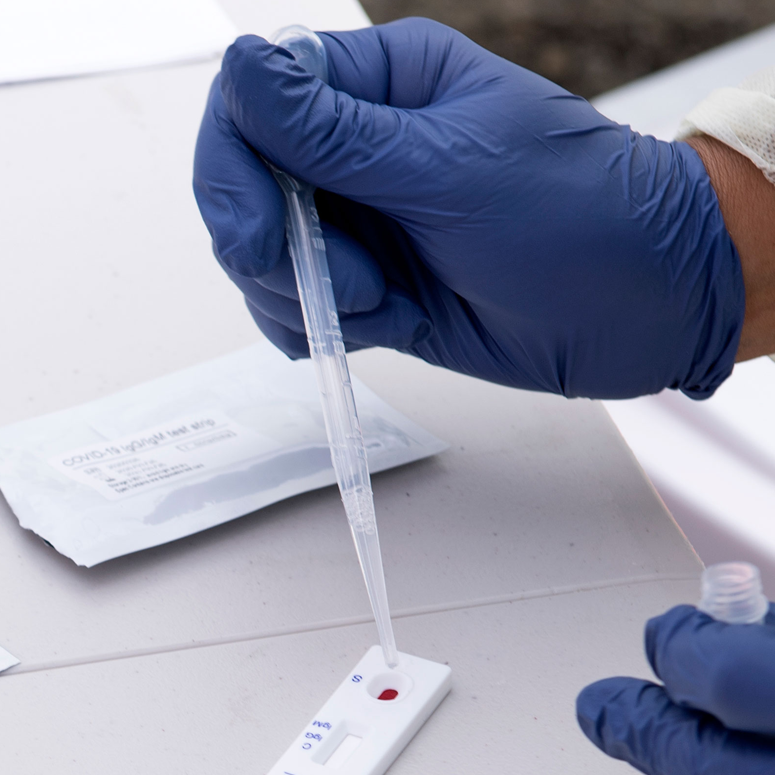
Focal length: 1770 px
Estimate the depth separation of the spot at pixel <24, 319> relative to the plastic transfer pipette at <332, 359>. 9.3 cm
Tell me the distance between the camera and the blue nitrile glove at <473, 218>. 41.5 cm
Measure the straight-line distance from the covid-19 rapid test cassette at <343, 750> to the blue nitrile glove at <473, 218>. 12.9 cm
